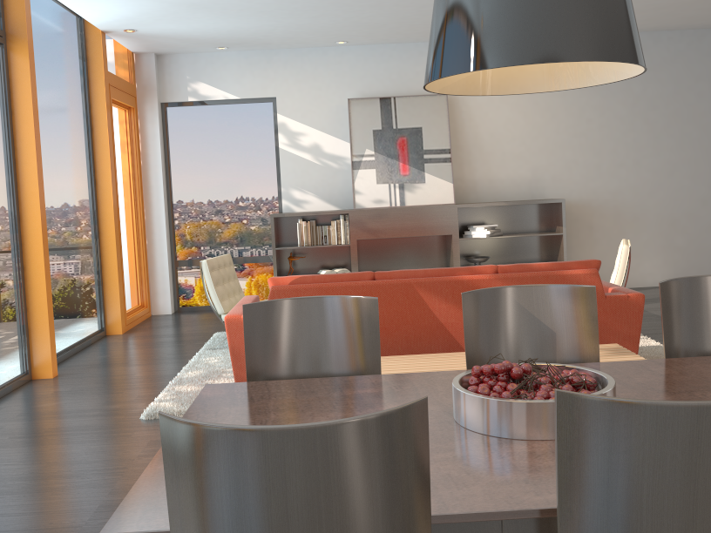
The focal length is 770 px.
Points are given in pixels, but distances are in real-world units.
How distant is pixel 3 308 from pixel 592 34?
520 cm

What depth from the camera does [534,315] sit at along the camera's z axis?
282 centimetres

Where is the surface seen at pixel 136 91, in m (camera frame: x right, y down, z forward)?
(-2.64, -2.11, 9.24)

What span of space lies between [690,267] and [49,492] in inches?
325

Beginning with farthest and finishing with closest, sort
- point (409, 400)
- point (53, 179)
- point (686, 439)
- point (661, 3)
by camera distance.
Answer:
1. point (661, 3)
2. point (53, 179)
3. point (409, 400)
4. point (686, 439)

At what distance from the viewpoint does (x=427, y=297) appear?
15.5 feet

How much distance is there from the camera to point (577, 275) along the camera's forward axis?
4708mm

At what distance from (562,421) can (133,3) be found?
6.51 meters

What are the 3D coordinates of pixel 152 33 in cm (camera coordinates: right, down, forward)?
(-214, -247, 810)

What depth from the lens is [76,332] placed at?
7313mm

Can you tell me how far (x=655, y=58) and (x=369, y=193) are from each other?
12.8ft

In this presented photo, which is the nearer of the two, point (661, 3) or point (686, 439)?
point (686, 439)

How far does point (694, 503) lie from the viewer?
128 centimetres

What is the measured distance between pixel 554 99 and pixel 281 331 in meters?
7.52

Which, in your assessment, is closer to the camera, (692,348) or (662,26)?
(692,348)

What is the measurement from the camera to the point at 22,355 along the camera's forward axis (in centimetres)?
608

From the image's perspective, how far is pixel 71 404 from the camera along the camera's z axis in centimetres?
532

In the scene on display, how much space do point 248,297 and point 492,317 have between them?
303cm

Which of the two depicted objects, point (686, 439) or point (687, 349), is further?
point (687, 349)

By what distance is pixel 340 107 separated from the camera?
30.8 ft

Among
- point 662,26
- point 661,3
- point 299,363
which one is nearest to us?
point 299,363

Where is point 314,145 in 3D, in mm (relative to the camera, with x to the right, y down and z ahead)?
(-507, -1477, 9410)

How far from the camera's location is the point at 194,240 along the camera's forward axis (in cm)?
956
